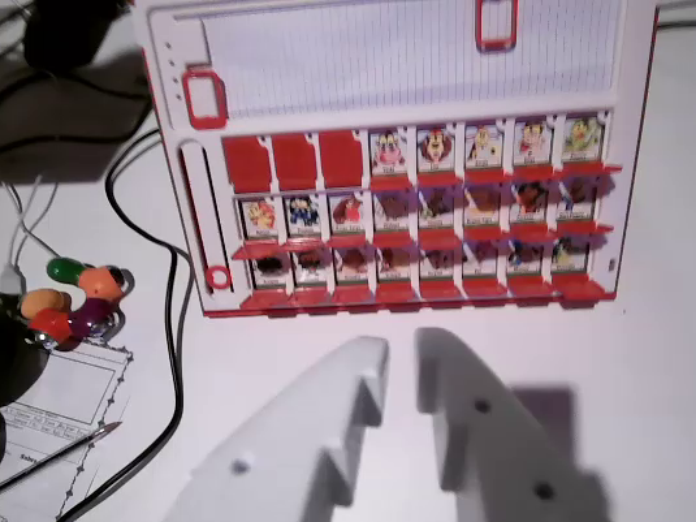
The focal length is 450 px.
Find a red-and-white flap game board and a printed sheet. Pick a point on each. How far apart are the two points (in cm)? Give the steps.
Red-and-white flap game board: at (191, 208), depth ≈ 31.5 cm
Printed sheet: at (60, 396), depth ≈ 34.0 cm
Offset across the image ≈ 17.4 cm
Depth offset = 34.0 − 31.5 = 2.5 cm
Total distance = √(offset across the image² + depth offset²) = √(17.4² + 2.5²) = 17.6 cm
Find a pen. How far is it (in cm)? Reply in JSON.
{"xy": [35, 462], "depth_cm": 32.2}
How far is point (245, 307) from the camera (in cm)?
33.7
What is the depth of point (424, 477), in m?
0.297
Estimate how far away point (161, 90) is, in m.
0.285
